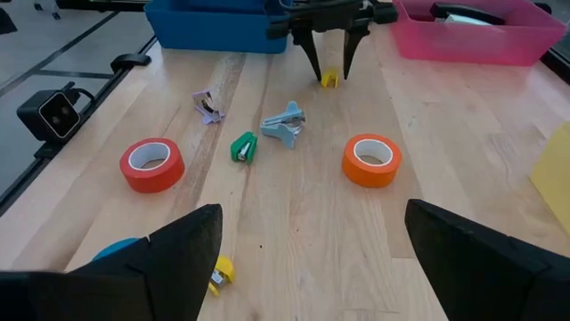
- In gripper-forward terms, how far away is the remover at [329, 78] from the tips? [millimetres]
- 368 mm
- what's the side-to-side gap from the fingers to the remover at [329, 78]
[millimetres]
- right by 56 mm
